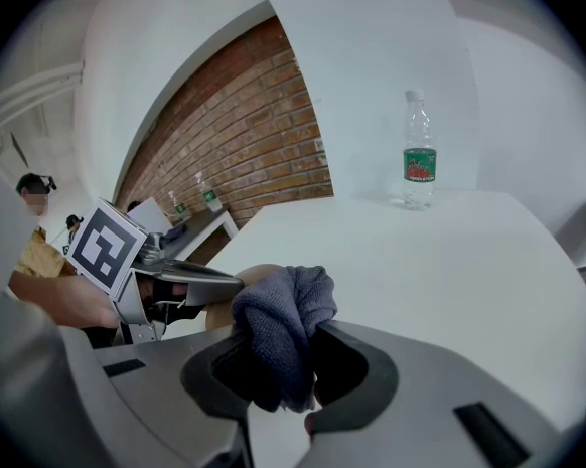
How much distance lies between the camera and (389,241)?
8.87 inches

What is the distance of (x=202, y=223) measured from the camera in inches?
28.13

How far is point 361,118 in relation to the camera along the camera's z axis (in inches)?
11.18

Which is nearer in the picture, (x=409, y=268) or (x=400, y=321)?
(x=400, y=321)

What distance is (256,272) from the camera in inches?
6.85

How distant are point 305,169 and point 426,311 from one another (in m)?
0.586

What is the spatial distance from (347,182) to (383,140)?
5.42 inches

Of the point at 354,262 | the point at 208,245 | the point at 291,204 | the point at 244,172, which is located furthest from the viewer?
the point at 208,245

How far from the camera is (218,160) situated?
672mm

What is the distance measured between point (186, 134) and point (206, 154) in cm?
17.3

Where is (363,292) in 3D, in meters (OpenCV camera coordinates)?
(0.089, 0.072, 0.172)

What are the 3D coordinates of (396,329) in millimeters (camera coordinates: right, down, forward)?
(108, 98, 122)

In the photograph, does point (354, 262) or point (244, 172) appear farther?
point (244, 172)

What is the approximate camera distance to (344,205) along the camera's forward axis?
0.364m

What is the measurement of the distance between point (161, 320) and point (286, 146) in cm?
62.8

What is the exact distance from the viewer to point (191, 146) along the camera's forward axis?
661 mm

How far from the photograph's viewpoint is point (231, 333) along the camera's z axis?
0.076 meters

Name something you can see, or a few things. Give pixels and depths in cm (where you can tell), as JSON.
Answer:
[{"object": "bowl", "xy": [252, 279]}, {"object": "clear water bottle", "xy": [418, 166]}, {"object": "cloth", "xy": [282, 321], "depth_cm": 8.2}]
